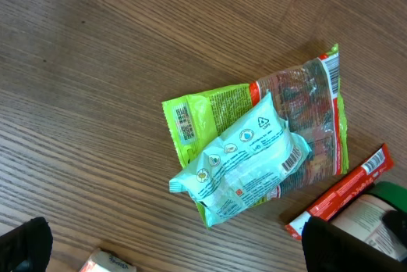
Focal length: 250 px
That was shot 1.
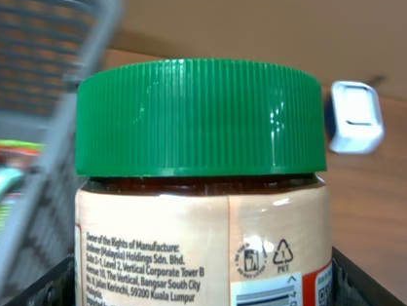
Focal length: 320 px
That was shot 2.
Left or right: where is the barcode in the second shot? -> right
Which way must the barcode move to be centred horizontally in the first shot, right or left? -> left
